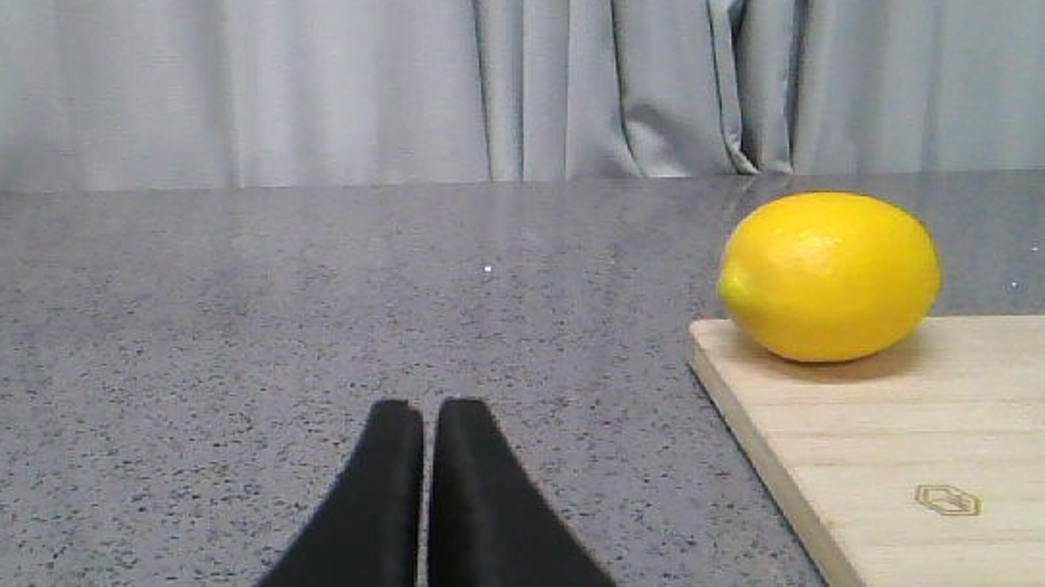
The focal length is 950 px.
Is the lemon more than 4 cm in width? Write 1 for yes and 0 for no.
1
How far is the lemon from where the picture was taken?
In camera coordinates, the lemon has a depth of 34.3 cm.
